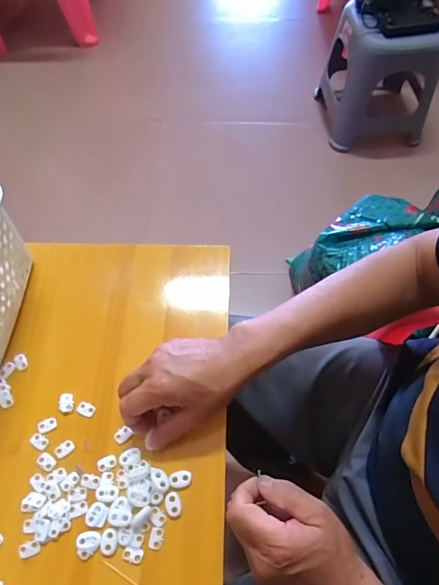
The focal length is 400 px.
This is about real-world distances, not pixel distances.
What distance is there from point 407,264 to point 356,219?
0.480 metres

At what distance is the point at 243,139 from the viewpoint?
143.6cm

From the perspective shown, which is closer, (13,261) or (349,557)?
(349,557)

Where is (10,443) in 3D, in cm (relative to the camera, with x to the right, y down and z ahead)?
(-21.3, 15.9, 41.3)

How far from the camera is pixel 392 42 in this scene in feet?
3.603

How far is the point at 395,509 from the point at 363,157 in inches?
45.55

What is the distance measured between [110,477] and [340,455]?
0.296 metres

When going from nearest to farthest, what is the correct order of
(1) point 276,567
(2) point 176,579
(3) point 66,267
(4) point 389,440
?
(1) point 276,567 → (2) point 176,579 → (4) point 389,440 → (3) point 66,267

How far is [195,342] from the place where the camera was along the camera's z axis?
0.395m

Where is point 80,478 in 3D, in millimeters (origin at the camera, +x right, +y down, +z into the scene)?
(-137, 187, 389)

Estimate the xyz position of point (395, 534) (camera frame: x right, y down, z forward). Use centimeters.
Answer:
(19.6, 27.1, 40.1)

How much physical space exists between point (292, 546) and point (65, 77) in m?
1.760

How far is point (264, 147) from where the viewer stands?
4.690 feet

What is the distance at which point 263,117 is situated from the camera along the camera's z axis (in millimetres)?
2372

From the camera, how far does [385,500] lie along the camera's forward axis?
1.389ft

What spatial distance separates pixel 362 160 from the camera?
52.21 inches

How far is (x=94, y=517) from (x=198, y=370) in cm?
17.4

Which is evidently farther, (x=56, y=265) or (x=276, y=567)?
(x=56, y=265)

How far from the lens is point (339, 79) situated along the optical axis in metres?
1.421

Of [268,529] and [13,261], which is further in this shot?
[13,261]

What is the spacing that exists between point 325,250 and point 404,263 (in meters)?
0.433

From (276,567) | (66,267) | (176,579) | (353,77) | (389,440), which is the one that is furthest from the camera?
(353,77)

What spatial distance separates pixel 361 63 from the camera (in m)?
1.146
